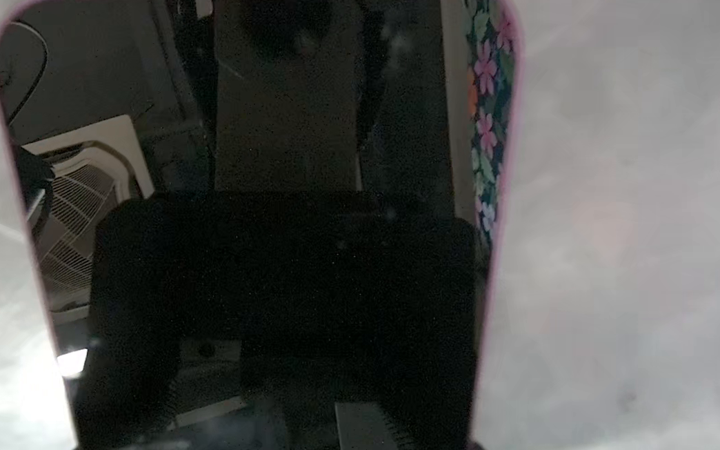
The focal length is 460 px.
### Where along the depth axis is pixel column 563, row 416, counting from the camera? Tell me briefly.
About 10.1 centimetres.

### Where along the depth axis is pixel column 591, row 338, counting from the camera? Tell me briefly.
About 9.5 centimetres.

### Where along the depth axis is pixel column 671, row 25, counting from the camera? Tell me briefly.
About 7.7 centimetres.

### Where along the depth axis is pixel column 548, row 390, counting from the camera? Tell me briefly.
About 9.8 centimetres.

